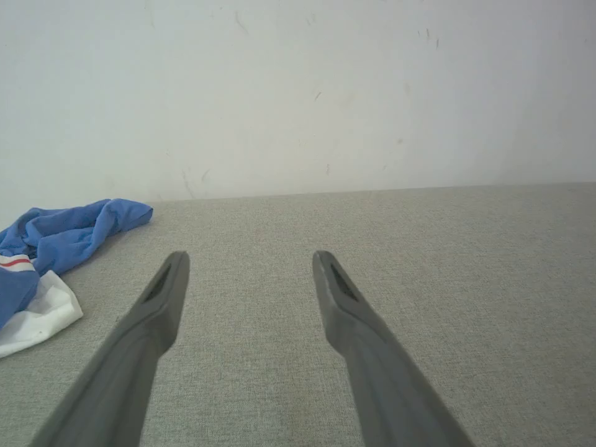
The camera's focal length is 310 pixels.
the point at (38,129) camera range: 479 millimetres
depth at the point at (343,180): 619 millimetres
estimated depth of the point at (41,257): 285 millimetres
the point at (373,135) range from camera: 575 millimetres
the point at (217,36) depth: 447 millimetres
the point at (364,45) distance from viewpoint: 486 millimetres
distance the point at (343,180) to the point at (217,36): 336 millimetres
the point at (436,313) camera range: 272 millimetres
